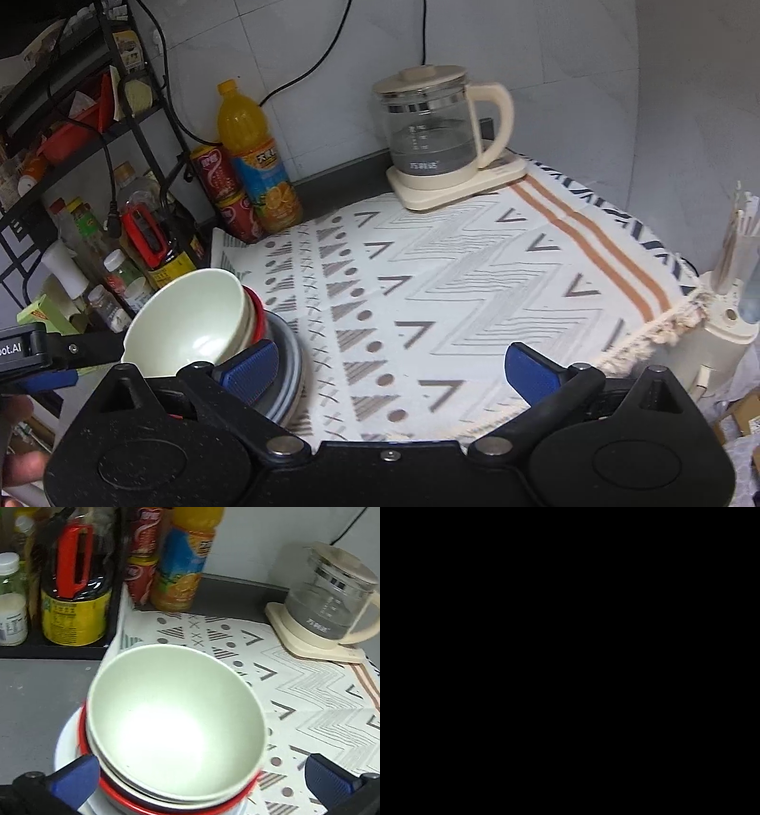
Estimate depth: the pale green bowl at (173, 721).
(1) 30.7 cm
(2) 123.3 cm
(3) 247.1 cm
(4) 61.5 cm
(1) 30.7 cm
please estimate depth for the white plate at (68, 738)
(1) 30.5 cm
(2) 59.1 cm
(1) 30.5 cm
is the orange juice bottle at (190, 541) nearer to camera compared to the black rack at (22, 652)
(1) No
(2) Yes
(1) No
Where along the depth axis is the red bowl at (140, 807), counting from the camera?
(1) 20.4 cm
(2) 30.8 cm
(3) 13.5 cm
(4) 9.0 cm
(1) 20.4 cm
How much is the distance from the pale green bowl at (173, 721) to the orange juice bottle at (190, 541)?
(1) 62.0 cm
(2) 30.0 cm
(3) 14.5 cm
(2) 30.0 cm
What's the distance from my viewpoint to the spot at pixel (216, 548)?
(1) 36.7 cm
(2) 22.7 cm
(3) 59.3 cm
(3) 59.3 cm
Could you tell me how far apart the spot at pixel (27, 706) and the black rack at (22, 652) really are?
(1) 4.2 cm
(2) 38.4 cm
(3) 8.8 cm
(4) 18.4 cm
(3) 8.8 cm
